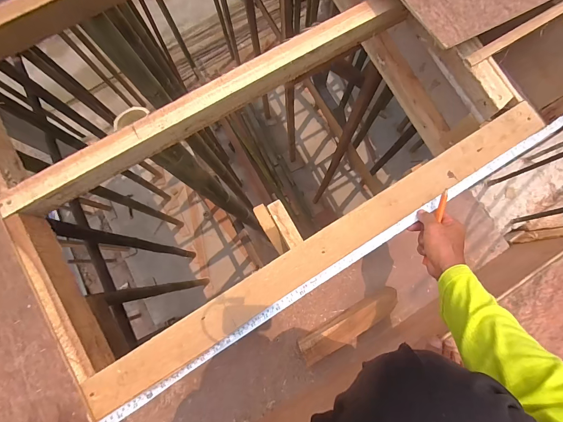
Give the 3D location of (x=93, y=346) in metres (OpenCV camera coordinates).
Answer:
(-0.335, 0.242, 0.543)

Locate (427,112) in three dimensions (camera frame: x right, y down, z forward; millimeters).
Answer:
(417, -279, 822)

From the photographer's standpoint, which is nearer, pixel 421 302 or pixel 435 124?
pixel 421 302

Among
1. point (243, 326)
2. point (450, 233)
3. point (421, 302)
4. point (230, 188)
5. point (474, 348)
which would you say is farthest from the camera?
point (230, 188)

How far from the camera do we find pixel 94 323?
1.892 feet

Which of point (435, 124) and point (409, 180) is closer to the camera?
point (409, 180)

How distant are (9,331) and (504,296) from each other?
862 millimetres

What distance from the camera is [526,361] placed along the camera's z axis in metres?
0.299

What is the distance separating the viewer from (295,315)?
704 mm

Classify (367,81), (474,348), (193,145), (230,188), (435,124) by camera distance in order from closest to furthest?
(474,348)
(435,124)
(367,81)
(193,145)
(230,188)

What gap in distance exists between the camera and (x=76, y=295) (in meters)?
0.580

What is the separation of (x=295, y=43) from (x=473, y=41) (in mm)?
376

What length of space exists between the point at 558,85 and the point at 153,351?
108.3cm

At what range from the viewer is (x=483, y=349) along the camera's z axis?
0.336 metres

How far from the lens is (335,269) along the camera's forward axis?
520mm

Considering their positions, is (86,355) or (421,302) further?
(421,302)

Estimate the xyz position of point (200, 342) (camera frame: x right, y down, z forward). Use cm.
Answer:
(-13.9, 22.9, 52.1)

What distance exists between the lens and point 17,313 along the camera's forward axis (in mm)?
519

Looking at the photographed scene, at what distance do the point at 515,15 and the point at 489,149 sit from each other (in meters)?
0.258

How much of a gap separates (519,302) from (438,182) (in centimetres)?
25.4

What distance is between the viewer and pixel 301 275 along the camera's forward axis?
0.542 m

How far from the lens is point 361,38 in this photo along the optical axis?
2.186 ft

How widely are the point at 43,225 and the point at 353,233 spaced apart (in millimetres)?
617
